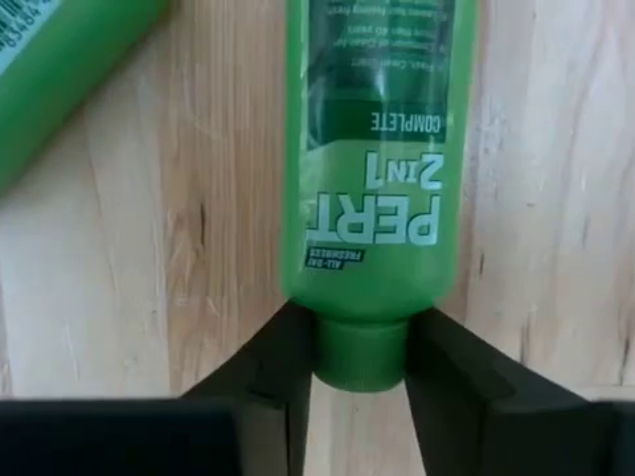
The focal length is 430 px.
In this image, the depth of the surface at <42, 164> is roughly 106 millimeters.
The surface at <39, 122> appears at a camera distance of 86 millimeters.
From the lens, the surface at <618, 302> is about 109 millimeters away.
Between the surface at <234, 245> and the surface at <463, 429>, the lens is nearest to the surface at <463, 429>.
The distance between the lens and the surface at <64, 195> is 108 millimeters.
